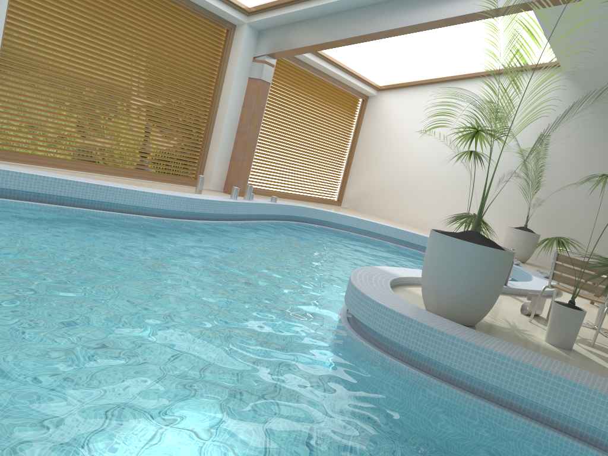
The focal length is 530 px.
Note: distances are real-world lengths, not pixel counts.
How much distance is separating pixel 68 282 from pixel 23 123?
15.1 feet

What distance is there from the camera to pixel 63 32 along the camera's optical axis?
23.9 ft

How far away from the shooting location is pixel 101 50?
7776 millimetres

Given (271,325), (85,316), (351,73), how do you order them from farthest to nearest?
1. (351,73)
2. (271,325)
3. (85,316)

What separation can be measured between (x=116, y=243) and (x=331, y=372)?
282 centimetres

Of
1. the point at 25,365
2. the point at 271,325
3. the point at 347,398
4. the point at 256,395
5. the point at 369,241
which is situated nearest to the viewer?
the point at 25,365

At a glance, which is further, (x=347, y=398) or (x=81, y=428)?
(x=347, y=398)

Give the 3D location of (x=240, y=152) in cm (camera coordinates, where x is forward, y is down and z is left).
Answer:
(983, -141, 118)

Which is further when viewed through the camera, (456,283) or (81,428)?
(456,283)

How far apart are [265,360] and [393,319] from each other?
3.40 ft

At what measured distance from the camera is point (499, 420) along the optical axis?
10.1 ft

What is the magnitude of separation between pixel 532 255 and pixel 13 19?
10.5 metres

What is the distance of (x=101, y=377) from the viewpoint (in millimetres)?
2423

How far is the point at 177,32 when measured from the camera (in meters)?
8.77

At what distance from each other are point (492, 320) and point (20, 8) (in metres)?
6.72

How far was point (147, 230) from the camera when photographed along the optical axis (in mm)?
6010

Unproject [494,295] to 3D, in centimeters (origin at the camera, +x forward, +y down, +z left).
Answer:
(397, 51, -144)

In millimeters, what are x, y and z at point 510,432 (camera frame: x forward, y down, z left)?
(2935, 1140, -1150)

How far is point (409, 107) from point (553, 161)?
368 cm

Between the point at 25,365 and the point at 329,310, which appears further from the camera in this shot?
the point at 329,310

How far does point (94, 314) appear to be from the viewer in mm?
3155

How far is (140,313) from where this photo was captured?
11.0 feet

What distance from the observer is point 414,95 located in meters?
13.3
